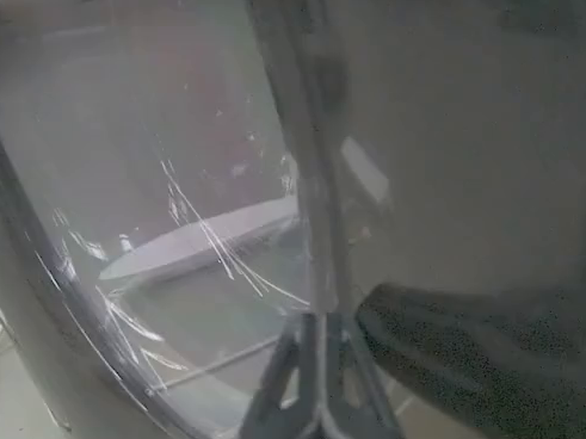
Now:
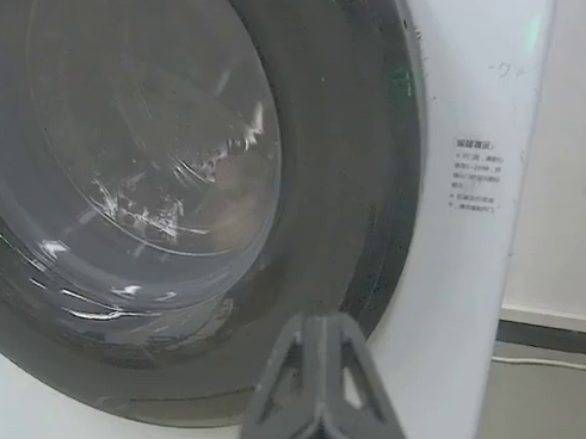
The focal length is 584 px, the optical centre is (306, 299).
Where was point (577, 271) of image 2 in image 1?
out of view
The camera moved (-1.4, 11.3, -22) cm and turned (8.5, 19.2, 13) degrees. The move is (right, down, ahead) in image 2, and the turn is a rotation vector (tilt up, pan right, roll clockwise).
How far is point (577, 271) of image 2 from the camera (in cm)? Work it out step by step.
In image 1: out of view, so can't triangulate
Estimated depth ≈ 92.6 cm
